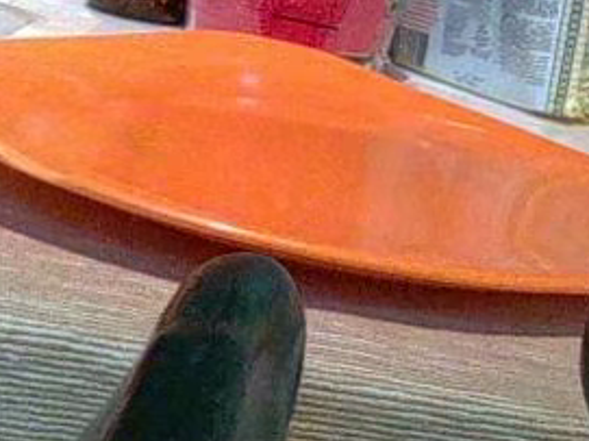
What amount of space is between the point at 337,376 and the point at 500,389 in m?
0.029

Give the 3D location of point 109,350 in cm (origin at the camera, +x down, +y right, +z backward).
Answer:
(2.1, -2.9, -14.4)

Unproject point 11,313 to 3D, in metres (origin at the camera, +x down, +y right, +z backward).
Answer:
(0.015, -0.045, -0.145)

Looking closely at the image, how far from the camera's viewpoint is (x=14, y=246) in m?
0.170

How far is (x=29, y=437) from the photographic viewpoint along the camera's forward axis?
148 millimetres

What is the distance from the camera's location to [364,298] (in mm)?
176

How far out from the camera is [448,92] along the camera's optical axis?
50.7cm

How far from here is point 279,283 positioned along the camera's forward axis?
3.77 inches

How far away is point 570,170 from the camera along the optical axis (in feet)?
0.976

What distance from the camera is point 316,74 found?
358 millimetres

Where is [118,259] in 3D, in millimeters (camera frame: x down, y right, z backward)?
(8, -33, -172)

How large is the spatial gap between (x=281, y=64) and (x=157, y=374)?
29.6 centimetres

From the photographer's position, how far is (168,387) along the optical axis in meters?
0.071

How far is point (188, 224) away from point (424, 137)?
17.9 cm

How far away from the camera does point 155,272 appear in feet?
0.554
